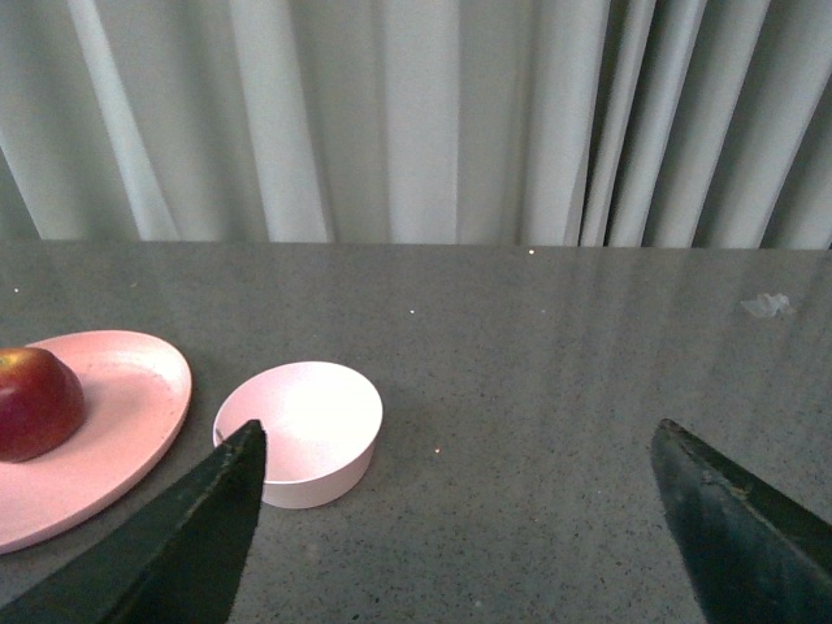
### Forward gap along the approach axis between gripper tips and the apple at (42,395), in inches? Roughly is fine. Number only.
9

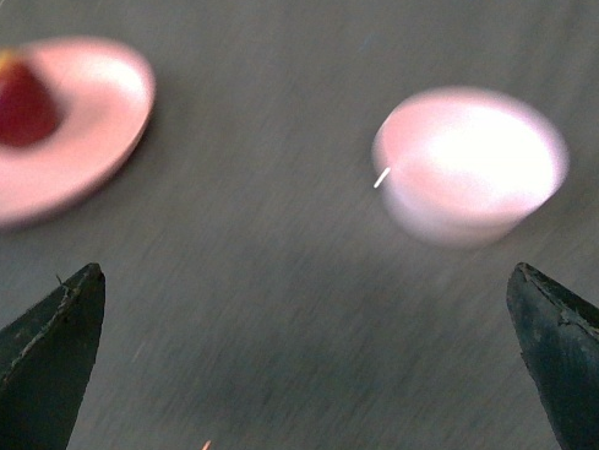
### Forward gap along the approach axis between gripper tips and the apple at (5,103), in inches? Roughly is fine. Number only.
11

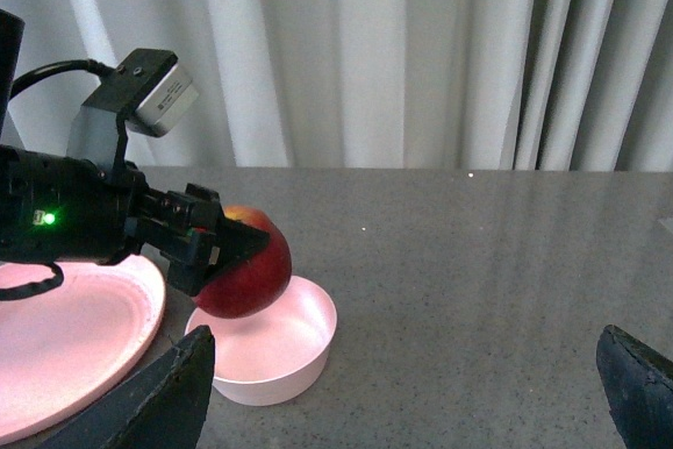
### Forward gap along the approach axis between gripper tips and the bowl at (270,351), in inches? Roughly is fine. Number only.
9

